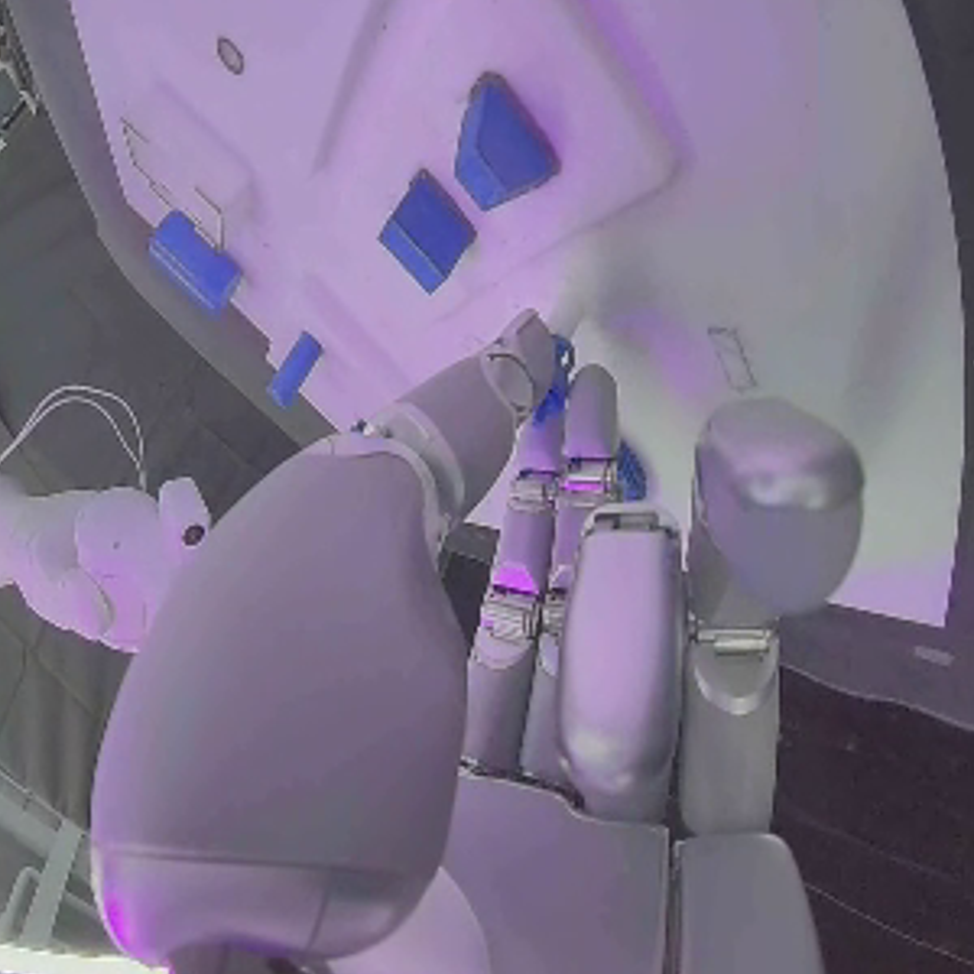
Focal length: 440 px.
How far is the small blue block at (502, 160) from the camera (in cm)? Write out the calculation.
Actual span ≈ 1.9 cm
Edge pixels: (468, 111), (524, 191)
Span in the image = √((524 - 468)² + (191 - 111)²) = 98 px
Depth = focal length × actual span / span in the image = 440 × 1.9 / 98 = 8.5 cm
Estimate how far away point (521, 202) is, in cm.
10.1
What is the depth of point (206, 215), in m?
0.184
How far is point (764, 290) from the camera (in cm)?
7.7
